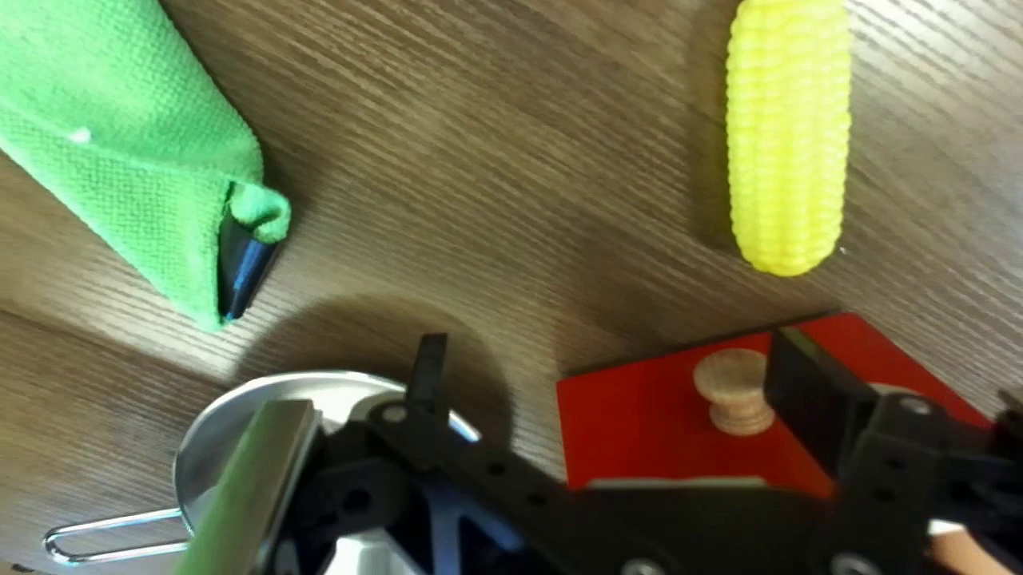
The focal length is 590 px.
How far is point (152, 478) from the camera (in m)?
0.28
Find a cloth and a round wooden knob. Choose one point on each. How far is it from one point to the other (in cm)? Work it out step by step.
Cloth: at (120, 160), depth ≈ 18.5 cm
Round wooden knob: at (731, 379), depth ≈ 18.7 cm
Difference in the image plane ≈ 20.6 cm
Depth difference = 18.7 - 18.5 = 0.2 cm
Distance = √(difference in the image plane² + depth difference²) = √(20.6² + 0.2²) = 20.6 cm
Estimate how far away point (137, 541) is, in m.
0.30
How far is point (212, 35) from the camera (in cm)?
18.7
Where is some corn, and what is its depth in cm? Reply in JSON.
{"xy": [786, 152], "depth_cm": 16.4}
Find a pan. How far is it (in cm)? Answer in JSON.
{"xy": [227, 422], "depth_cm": 23.4}
